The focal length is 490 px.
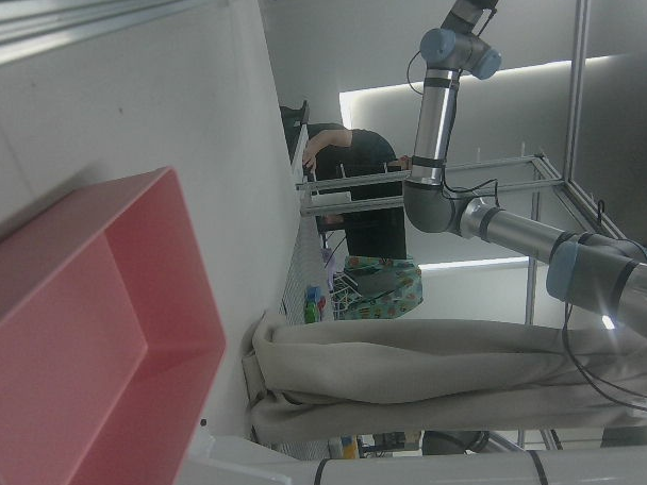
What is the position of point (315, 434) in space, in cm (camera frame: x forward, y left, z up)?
(94.3, 1.5, -36.7)

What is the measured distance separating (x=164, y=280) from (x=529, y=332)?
0.767 metres

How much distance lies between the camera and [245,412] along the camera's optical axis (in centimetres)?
95.6

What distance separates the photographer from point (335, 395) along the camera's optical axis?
0.945 metres

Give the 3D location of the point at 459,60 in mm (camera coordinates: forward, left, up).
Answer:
(1140, -316, 426)

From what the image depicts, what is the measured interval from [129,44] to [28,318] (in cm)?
39.5

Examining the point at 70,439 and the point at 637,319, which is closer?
the point at 70,439

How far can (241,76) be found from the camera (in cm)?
117.4

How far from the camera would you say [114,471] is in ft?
1.496

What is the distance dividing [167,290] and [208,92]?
49.7 cm

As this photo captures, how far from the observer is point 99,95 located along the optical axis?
564mm

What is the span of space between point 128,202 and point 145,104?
315 mm

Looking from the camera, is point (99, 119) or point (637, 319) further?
point (637, 319)

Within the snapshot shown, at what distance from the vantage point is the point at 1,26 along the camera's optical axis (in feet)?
0.516

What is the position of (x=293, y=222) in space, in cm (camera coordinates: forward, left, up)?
(162.2, 10.1, 6.5)

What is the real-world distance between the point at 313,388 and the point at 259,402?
0.432 ft

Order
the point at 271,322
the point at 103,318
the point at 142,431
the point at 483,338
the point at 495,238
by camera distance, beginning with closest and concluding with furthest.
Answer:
the point at 142,431, the point at 103,318, the point at 483,338, the point at 271,322, the point at 495,238

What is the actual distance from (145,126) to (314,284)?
1331 mm

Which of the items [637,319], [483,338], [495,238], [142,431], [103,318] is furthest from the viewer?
[495,238]

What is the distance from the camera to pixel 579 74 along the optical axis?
139.8cm

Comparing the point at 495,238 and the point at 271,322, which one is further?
the point at 495,238

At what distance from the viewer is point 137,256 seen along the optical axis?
0.555m

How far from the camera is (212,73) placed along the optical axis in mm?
962
